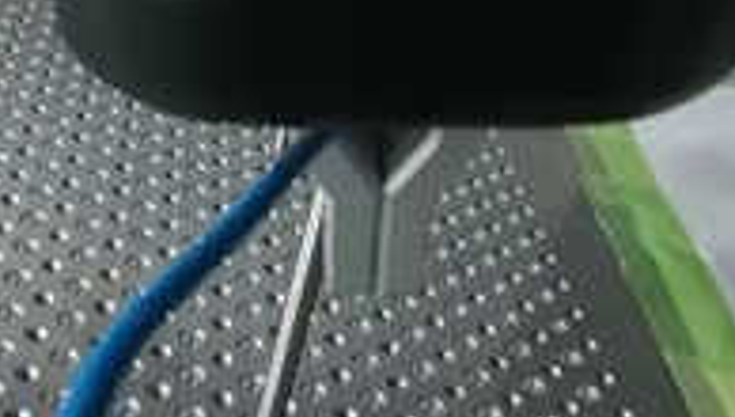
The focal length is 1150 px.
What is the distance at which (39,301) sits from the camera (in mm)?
378

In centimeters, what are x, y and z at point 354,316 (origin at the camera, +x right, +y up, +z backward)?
(-0.5, -3.9, -41.3)

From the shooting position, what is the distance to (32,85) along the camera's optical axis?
0.513 m

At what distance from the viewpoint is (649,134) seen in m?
0.651

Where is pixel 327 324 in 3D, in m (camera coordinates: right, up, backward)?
(-0.014, -0.041, -0.405)

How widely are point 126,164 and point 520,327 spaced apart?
17.2cm

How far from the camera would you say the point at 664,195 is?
0.578 metres

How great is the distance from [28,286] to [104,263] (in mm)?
31

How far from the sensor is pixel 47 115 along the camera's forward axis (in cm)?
48.9

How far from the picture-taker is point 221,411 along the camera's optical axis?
0.350 meters

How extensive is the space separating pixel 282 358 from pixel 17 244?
141 millimetres

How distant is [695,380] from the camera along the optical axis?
435 mm

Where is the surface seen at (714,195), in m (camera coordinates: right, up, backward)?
(0.176, 0.007, -0.602)

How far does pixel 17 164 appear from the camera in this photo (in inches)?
17.60

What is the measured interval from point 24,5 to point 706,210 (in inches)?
14.25

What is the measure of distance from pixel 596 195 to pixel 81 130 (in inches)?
9.61

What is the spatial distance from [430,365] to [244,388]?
71 mm

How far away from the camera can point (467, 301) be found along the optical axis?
44.3 cm
